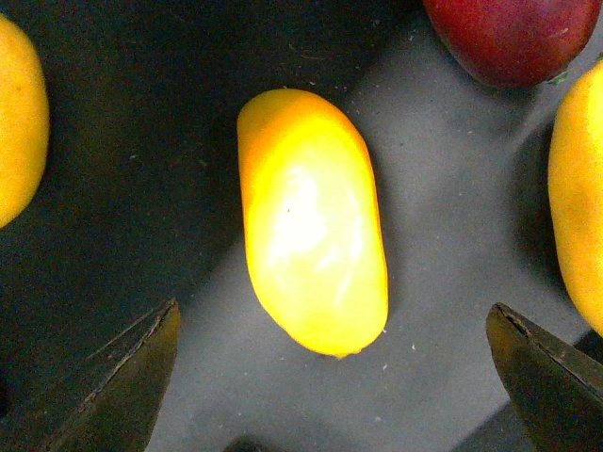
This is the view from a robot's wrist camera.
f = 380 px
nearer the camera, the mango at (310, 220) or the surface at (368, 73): mango at (310, 220)
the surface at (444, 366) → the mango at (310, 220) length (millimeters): 109
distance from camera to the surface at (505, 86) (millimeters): 150
